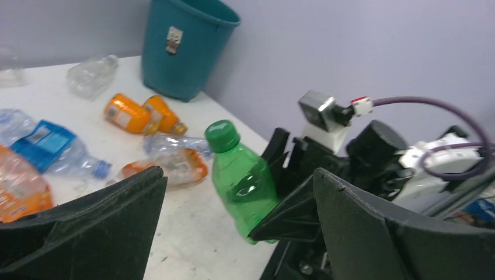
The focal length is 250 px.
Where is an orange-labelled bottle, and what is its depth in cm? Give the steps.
Pixel: (126, 114)
Endpoints: (108, 103), (157, 129)
Apparent span = sqrt((157 - 108)**2 + (129 - 103)**2) = 55 px
Physical span ~ 11.7 cm
Depth = focal length * physical span / apparent span = 250 * 11.7 / 55 = 53.2 cm
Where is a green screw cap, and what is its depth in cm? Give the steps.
Pixel: (222, 136)
Endpoints: (215, 122), (229, 150)
Apparent span = sqrt((229 - 215)**2 + (150 - 122)**2) = 31 px
Physical span ~ 3.0 cm
Depth = focal length * physical span / apparent span = 250 * 3.0 / 31 = 24.2 cm
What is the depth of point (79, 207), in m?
0.08
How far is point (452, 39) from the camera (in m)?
0.59
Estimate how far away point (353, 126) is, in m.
0.76
